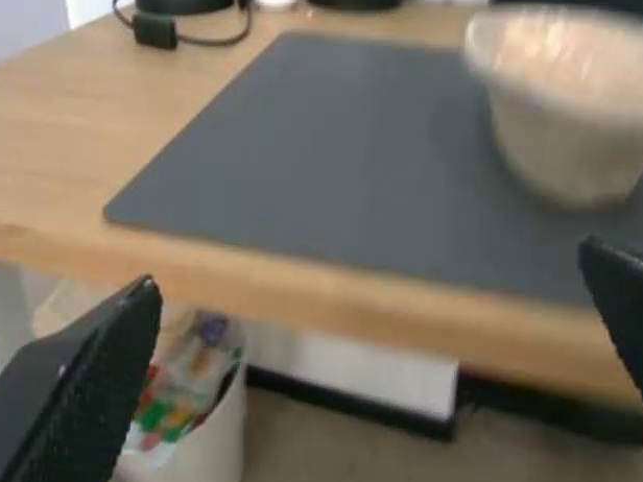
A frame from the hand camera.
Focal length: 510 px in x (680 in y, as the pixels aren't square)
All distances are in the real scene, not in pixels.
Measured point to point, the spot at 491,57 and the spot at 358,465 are 0.86 meters apart.
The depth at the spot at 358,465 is 1.11 meters.
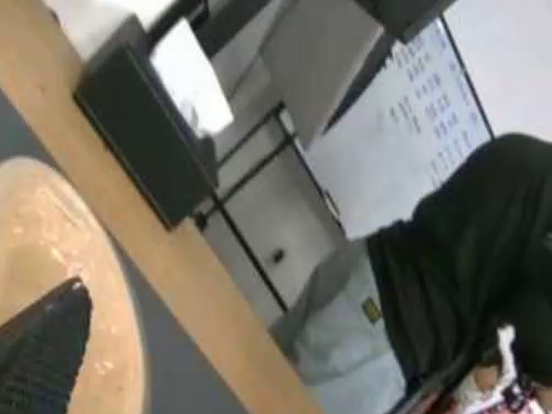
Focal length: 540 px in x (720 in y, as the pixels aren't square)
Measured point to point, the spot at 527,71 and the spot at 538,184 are 1.70 meters apart.
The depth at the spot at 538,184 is 1.32 meters.
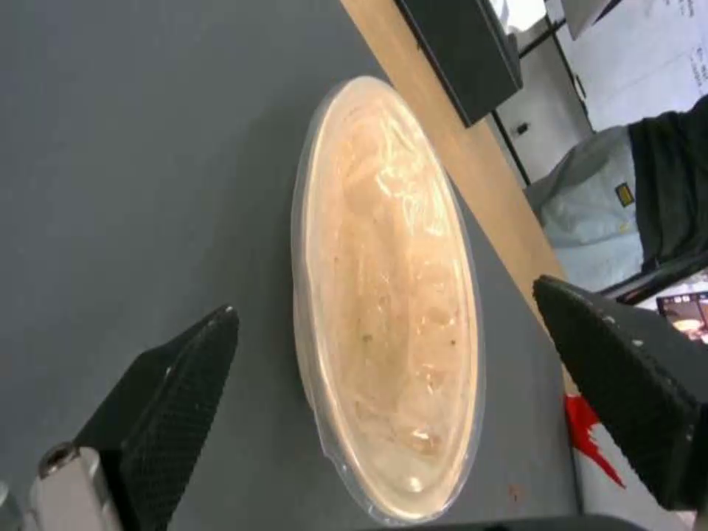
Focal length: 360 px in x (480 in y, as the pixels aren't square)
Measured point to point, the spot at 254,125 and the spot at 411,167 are 0.11 meters apart.
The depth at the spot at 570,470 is 0.51 meters.
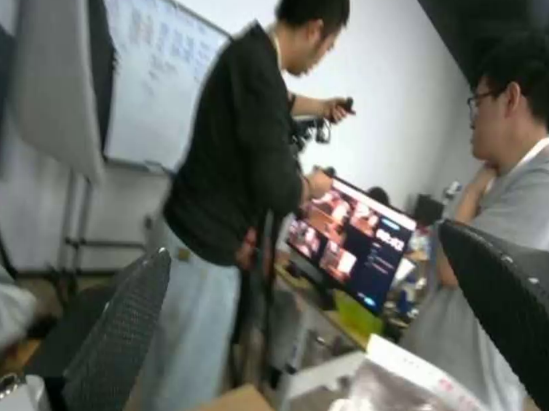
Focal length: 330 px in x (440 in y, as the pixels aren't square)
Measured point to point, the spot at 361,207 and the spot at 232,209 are 0.78 meters apart.
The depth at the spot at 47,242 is 2.12 meters.
